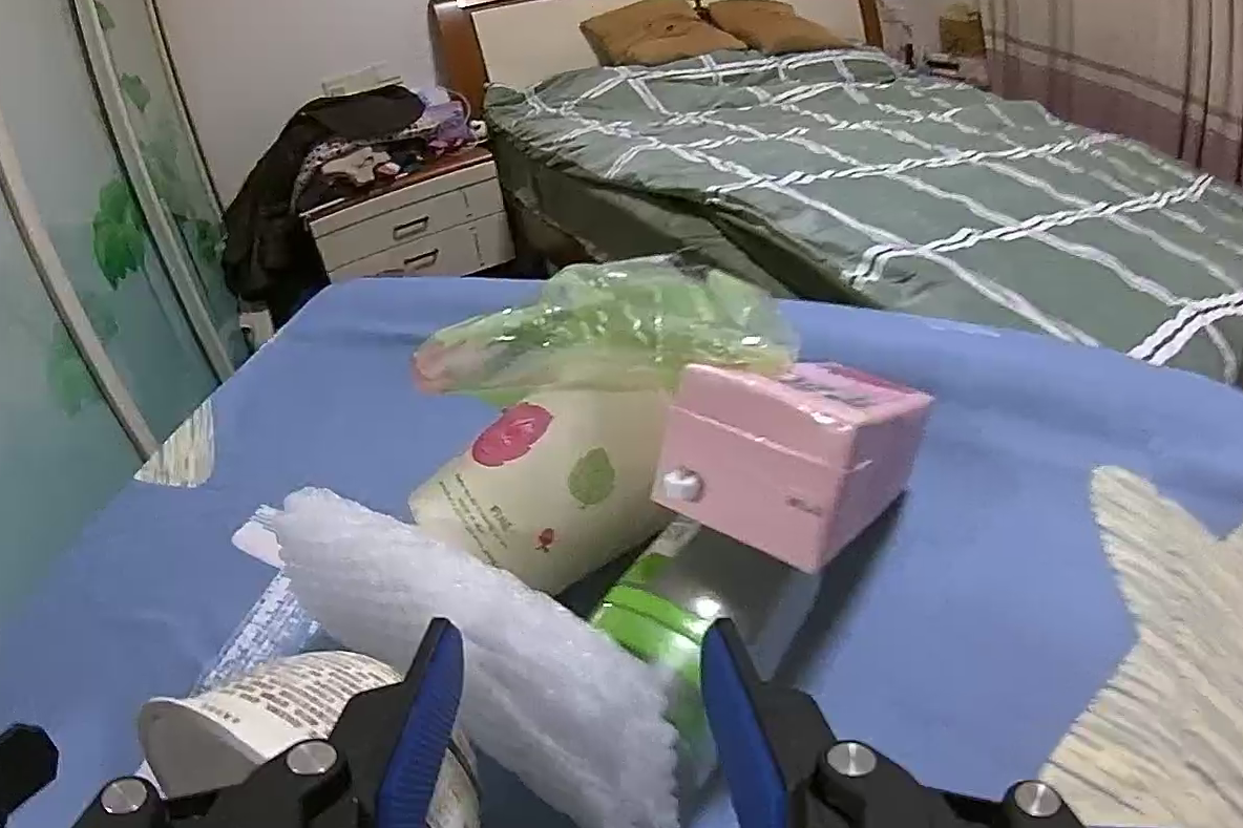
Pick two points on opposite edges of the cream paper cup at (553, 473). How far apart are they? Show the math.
True size ≈ 5.6 cm
Endpoints: (513, 405), (607, 564)
Size in pixels = √((607 − 513)² + (564 − 405)²) = 185 px
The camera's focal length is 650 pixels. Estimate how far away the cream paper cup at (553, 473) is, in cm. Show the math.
Depth = focal length × true size ÷ size in pixels = 650 × 5.6 ÷ 185 = 19.7 cm
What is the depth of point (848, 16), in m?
2.070
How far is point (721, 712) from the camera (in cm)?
10.0
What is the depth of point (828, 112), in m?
1.382
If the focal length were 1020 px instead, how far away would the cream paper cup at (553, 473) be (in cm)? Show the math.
Depth = focal length × true size ÷ size in pixels = 1020 × 5.6 ÷ 185 = 30.9 cm
